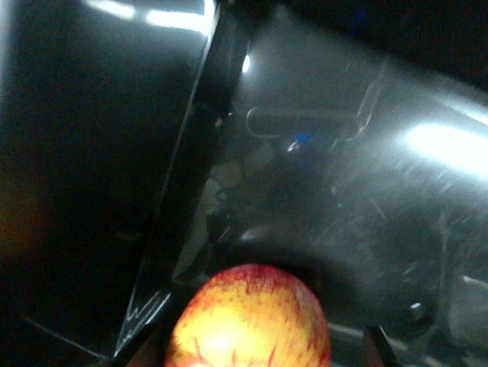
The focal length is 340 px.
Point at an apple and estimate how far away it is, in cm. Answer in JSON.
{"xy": [251, 344], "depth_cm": 13.0}
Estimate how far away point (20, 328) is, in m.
0.153
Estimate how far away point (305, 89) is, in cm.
16.4
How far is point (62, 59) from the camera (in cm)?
11.1
